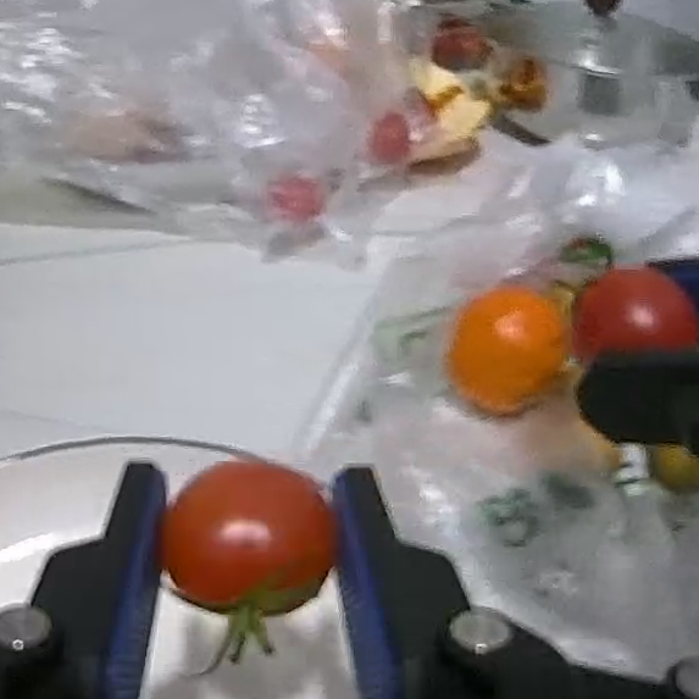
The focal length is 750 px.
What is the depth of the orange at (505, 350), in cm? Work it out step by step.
Physical size ≈ 4.5 cm
Endpoints: (478, 406), (535, 291)
Size in the image = √((535 - 478)² + (406 - 291)²) = 128 px
Depth = focal length · physical size / size in the image = 750 · 4.5 / 128 = 26.4 cm
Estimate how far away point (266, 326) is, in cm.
32.0
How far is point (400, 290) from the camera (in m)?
0.260
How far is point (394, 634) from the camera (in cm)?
8.0
